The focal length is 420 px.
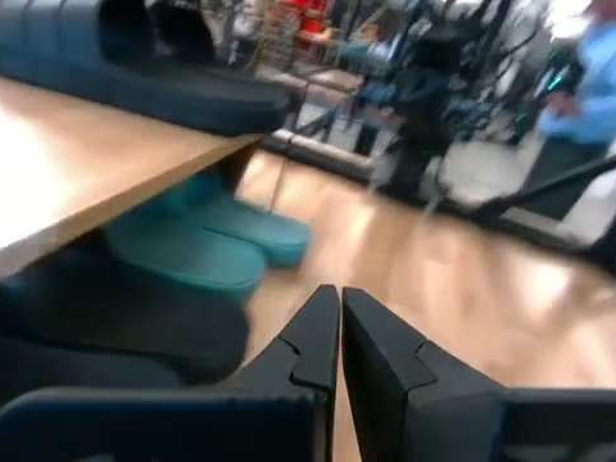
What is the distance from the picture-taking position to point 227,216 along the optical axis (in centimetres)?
46.7

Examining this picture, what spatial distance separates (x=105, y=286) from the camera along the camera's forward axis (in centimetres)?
31.2

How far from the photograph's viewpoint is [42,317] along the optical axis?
268mm

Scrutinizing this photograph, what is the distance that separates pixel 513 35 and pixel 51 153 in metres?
0.582

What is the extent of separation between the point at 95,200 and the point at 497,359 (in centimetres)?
38.8

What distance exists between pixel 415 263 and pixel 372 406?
19.13 inches

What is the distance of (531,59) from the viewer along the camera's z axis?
56.2 cm

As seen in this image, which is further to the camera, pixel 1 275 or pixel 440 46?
pixel 440 46

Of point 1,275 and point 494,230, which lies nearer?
point 1,275

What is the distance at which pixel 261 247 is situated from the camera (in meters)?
0.437

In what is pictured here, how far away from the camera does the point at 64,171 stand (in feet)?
0.658

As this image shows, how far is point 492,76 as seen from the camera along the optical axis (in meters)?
0.555

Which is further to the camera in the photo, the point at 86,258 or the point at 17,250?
the point at 86,258

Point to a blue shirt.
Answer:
[607, 64]

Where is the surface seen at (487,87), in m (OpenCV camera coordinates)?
(0.240, -0.192, 0.555)

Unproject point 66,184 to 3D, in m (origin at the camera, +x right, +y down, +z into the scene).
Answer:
(-0.111, -0.021, 0.190)

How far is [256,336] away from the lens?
348 mm

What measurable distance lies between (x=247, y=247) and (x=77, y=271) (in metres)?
0.154
